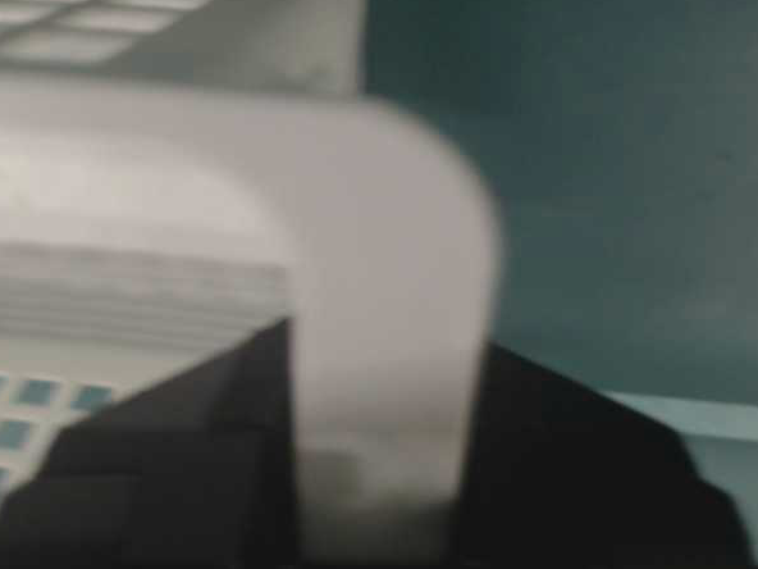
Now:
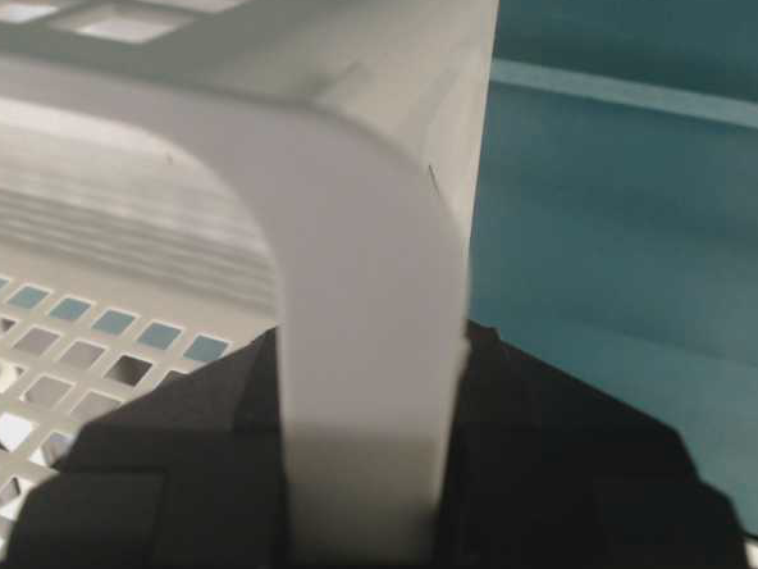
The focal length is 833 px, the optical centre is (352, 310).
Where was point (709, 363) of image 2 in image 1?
out of view
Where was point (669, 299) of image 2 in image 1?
out of view
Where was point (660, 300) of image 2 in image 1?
out of view
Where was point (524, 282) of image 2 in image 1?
out of view
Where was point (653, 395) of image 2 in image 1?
out of view
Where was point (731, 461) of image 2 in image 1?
out of view
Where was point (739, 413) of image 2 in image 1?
out of view
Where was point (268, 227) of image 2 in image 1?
moved
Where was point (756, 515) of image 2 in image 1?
out of view
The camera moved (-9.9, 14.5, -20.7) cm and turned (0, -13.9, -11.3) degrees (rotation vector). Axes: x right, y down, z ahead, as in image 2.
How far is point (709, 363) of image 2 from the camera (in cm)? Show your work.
Same point in image 1: out of view, so can't triangulate
Depth ≈ 51.0 cm
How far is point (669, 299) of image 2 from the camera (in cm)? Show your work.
Same point in image 1: out of view, so can't triangulate
Depth ≈ 50.1 cm
